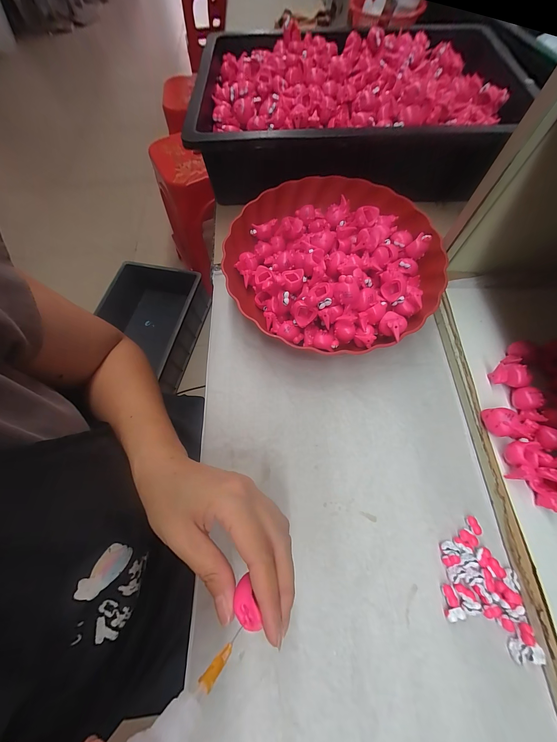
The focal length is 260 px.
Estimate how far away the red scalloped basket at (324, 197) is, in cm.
30.3
